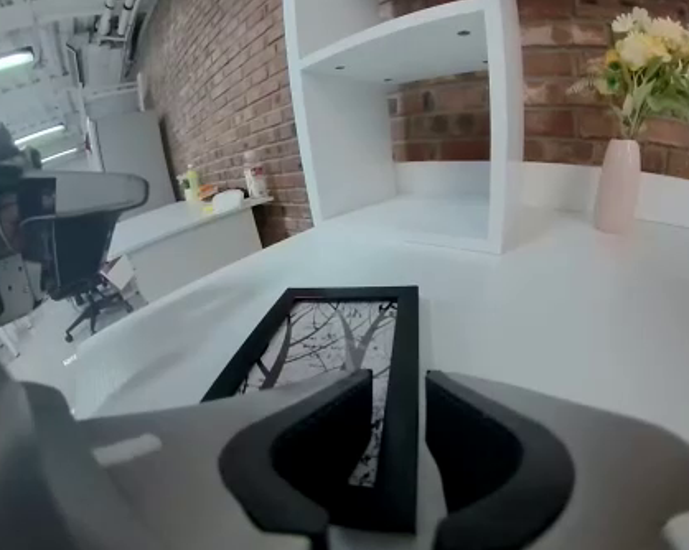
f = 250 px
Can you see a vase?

Yes.

